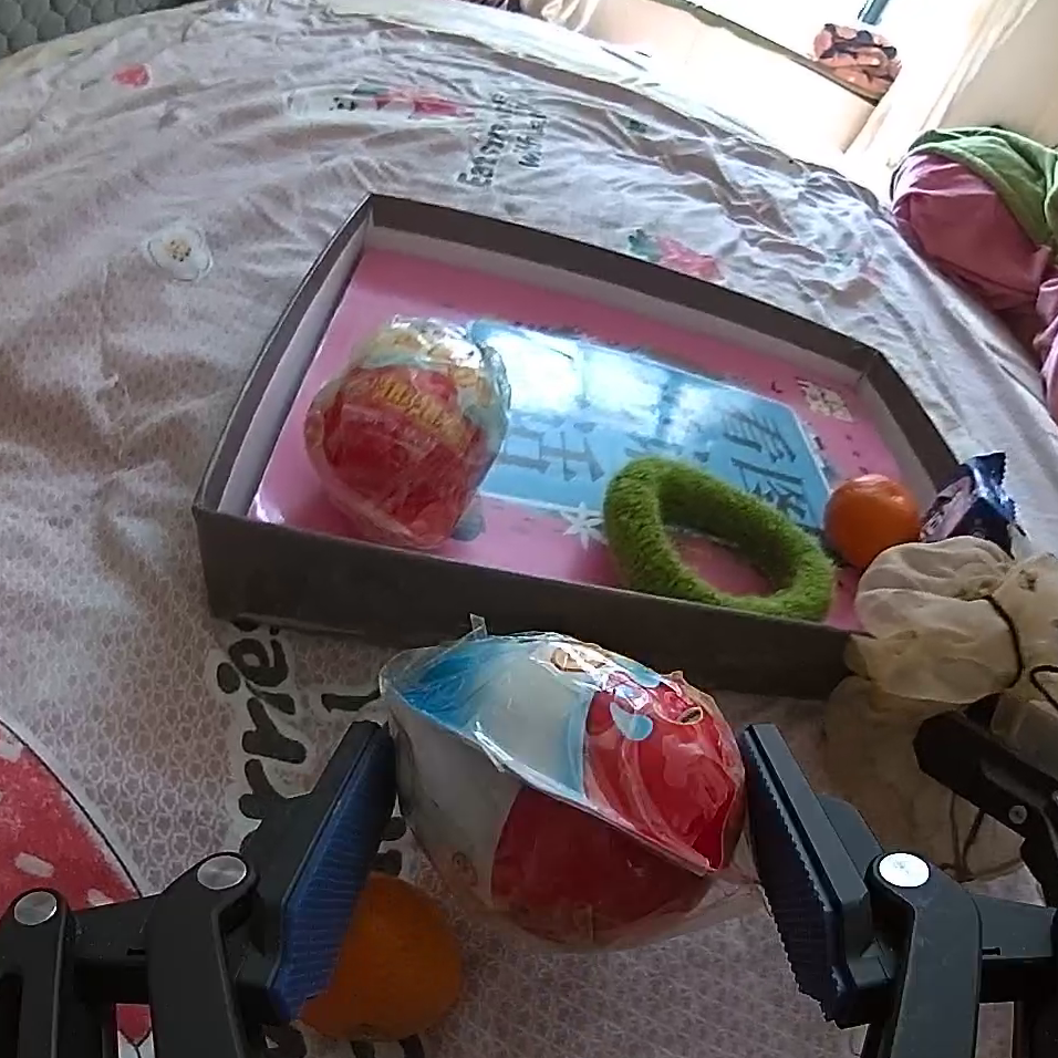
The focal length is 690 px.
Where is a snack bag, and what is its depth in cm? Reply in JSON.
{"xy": [405, 432], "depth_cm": 16.7}
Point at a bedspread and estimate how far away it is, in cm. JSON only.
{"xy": [37, 396], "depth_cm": 17.6}
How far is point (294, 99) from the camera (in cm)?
39.6
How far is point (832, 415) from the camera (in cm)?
34.5
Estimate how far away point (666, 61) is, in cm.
221.0
